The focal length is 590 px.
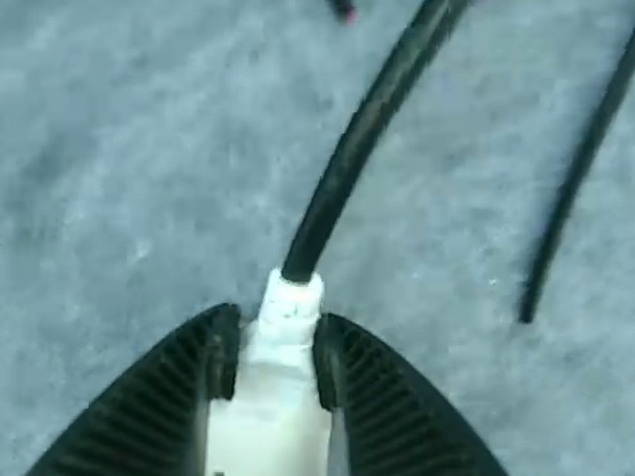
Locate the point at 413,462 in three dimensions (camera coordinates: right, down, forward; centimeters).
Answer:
(1.4, 3.2, 8.8)

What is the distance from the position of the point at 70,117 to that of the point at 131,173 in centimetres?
1.5

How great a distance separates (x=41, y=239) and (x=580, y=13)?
112mm

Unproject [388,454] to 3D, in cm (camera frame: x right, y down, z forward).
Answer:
(1.1, 3.2, 9.0)

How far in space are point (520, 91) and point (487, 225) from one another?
0.029 metres

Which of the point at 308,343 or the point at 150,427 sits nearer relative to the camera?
the point at 150,427

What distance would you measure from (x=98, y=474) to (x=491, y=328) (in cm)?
9.2

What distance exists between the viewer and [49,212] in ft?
0.384

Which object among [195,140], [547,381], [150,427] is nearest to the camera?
[150,427]

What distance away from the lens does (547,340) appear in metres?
0.144

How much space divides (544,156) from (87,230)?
0.306ft

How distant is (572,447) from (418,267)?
0.074m

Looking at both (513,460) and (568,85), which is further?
(513,460)

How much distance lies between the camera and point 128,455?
0.287 ft

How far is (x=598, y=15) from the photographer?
0.109 m

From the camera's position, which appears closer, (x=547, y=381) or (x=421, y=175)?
(x=421, y=175)

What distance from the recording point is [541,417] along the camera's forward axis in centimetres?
15.6

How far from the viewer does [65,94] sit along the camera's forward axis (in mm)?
107

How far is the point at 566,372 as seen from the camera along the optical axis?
0.149 m

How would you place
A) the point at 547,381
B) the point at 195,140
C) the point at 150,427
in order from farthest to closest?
the point at 547,381, the point at 195,140, the point at 150,427

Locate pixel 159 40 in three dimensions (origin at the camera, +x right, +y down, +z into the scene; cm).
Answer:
(-2.8, -3.5, 10.4)

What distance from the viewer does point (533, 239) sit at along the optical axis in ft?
0.427

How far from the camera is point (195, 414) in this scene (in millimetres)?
99
